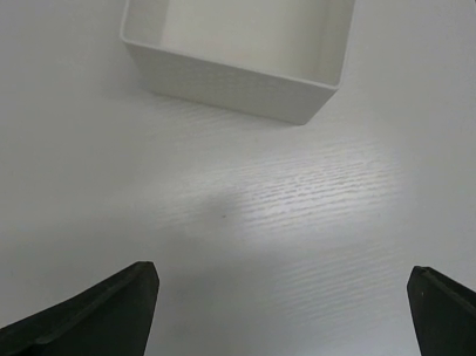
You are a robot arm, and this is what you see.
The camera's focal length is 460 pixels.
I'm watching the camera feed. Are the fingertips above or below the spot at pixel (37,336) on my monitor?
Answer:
The fingertips appear above the spot at pixel (37,336) in the picture.
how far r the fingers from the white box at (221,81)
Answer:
It's 6.3 in.
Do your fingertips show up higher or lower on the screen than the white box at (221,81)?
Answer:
The fingertips are lower in the picture.
